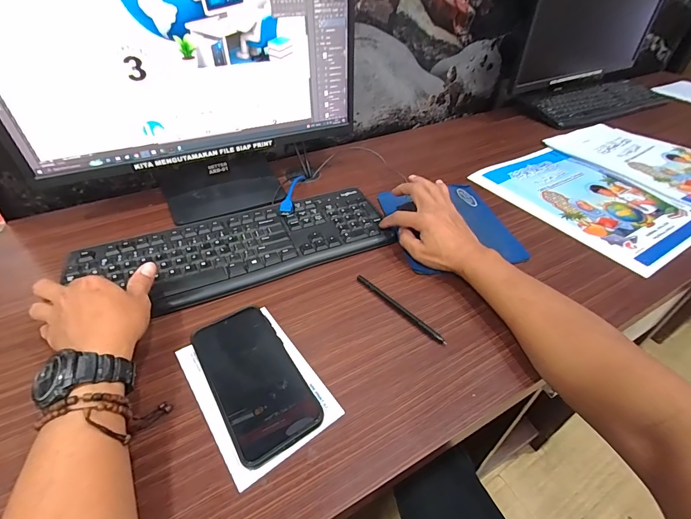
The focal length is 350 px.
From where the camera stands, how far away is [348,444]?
311 millimetres

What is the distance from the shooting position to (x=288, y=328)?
15.90 inches

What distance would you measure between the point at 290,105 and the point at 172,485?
0.533 metres

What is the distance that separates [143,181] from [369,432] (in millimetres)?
605

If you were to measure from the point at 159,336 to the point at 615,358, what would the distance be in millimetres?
457

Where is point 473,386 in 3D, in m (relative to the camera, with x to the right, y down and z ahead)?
(0.131, 0.130, 0.354)

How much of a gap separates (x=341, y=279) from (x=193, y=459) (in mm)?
250

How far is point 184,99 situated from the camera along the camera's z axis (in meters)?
0.506

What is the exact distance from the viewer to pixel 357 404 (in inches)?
13.33

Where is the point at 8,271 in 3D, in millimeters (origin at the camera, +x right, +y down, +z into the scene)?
(-464, 17, 478)

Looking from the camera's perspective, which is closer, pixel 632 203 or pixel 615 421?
pixel 615 421

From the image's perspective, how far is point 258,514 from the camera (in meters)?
0.273

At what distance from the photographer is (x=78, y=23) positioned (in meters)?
0.416

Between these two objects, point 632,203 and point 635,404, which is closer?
point 635,404

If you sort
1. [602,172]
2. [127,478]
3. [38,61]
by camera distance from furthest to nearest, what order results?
1. [602,172]
2. [38,61]
3. [127,478]

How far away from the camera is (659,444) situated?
0.270 m

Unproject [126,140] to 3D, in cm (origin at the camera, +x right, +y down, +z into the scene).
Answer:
(-31.9, -17.3, 50.5)

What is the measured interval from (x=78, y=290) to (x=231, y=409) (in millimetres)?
190

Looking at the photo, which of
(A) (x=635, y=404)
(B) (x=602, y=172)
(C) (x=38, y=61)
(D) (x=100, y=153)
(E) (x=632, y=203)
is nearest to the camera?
(A) (x=635, y=404)

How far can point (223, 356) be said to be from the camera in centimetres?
36.3

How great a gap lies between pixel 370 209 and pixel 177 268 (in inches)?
11.51

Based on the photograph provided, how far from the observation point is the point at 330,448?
0.309 metres

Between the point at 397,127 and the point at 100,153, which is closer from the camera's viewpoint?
the point at 100,153
